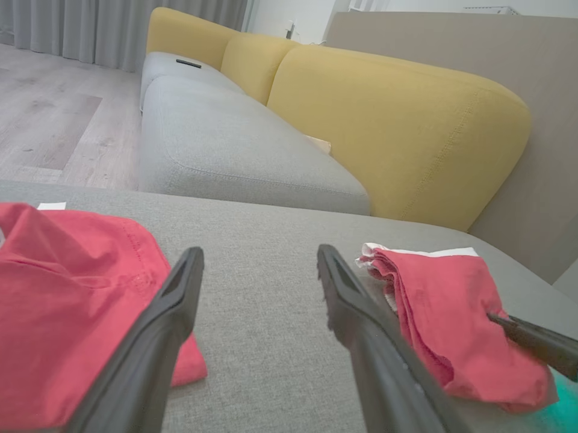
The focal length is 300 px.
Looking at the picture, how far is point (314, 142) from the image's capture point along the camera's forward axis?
3.721 ft

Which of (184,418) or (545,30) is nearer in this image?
(184,418)

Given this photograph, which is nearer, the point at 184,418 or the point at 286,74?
the point at 184,418

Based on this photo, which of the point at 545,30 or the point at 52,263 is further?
the point at 545,30

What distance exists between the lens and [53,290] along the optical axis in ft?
0.48

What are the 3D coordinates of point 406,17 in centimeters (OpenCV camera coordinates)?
(47.5, -81.1, 126.0)

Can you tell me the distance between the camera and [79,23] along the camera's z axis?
2670 millimetres

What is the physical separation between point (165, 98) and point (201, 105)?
0.494ft

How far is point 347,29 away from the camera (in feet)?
5.24

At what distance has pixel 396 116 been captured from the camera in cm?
83.6

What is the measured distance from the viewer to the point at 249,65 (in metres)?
1.87

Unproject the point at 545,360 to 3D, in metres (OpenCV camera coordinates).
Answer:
(0.208, 0.117, 0.244)

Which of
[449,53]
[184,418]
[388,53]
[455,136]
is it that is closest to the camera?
[184,418]

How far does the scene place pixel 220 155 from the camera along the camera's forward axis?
62.6 cm

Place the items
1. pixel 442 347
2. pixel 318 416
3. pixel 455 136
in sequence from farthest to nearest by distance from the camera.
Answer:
1. pixel 455 136
2. pixel 442 347
3. pixel 318 416

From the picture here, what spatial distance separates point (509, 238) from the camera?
856 mm

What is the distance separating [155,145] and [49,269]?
0.59 m

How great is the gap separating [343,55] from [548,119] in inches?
26.61

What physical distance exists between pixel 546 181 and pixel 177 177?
90.6cm

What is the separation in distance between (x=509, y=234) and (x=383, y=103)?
50.5 cm

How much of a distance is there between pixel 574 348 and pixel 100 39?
384.9 centimetres

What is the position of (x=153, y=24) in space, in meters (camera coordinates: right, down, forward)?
(-1.094, -1.569, 2.320)

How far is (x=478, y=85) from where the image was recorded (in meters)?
0.71
